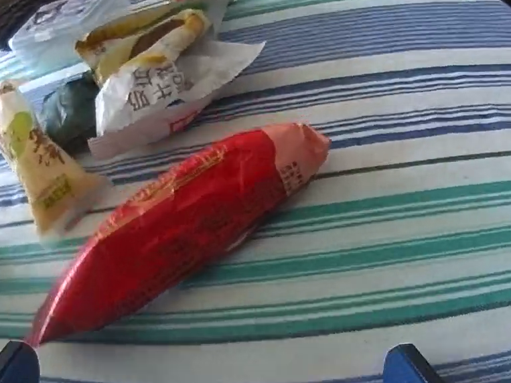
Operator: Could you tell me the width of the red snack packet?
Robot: I'd put it at 3.3 cm.
